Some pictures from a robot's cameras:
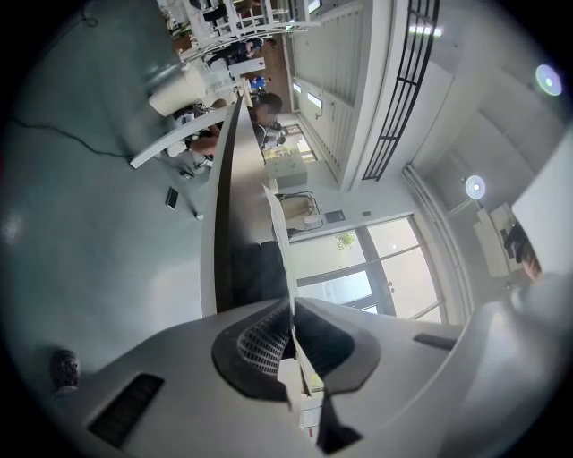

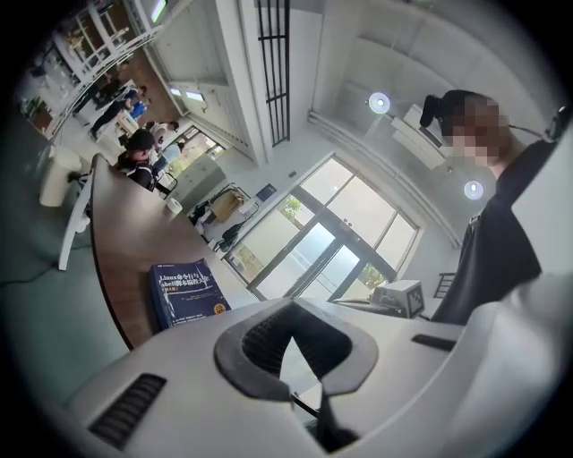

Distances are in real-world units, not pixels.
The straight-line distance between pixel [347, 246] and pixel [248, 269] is 2.40 m.
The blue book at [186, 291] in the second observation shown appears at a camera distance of 0.32 m.
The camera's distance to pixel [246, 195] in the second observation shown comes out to 2.87 m.
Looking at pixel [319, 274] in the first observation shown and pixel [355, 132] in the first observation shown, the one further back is pixel [319, 274] in the first observation shown.
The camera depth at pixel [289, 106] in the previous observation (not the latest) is 4.99 m.
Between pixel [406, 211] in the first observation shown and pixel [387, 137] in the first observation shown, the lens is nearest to pixel [387, 137] in the first observation shown.
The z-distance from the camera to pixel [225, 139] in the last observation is 3.62 m.
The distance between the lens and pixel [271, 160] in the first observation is 3.49 m.
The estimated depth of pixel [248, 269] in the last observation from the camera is 2.97 m.
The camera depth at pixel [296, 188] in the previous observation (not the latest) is 3.55 m.
